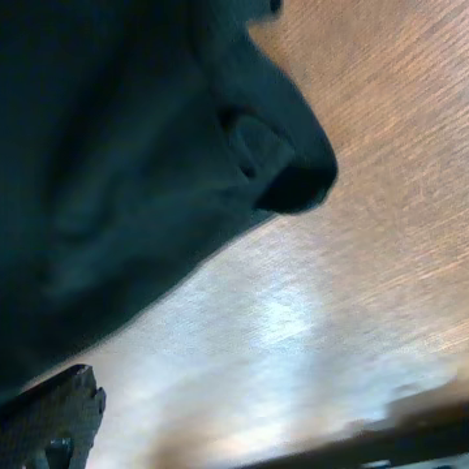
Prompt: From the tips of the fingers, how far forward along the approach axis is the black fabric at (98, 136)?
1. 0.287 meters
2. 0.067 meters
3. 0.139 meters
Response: 3.

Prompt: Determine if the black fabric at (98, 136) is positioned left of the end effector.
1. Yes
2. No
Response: 1.

